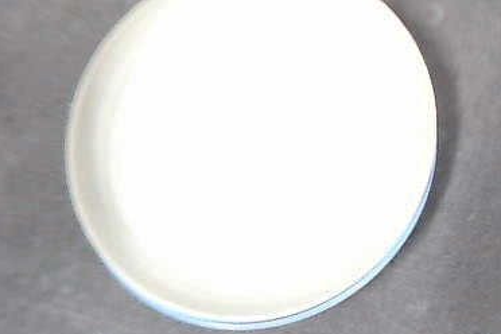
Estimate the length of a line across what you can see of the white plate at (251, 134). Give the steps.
Real size ≈ 21.1 cm
Opposite edges: (66, 143), (435, 143)
Size in the image = 435 − 66 = 369 px
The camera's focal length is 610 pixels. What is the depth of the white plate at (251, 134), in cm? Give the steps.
Distance from the camera = focal length × real size ÷ size in the image = 610 × 21.1 ÷ 369 = 34.9 cm
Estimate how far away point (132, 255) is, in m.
0.335
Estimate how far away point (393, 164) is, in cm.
32.9
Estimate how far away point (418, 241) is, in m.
0.325
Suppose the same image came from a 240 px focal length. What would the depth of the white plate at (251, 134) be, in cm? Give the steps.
Distance from the camera = focal length × real size ÷ size in the image = 240 × 21.1 ÷ 369 = 13.7 cm
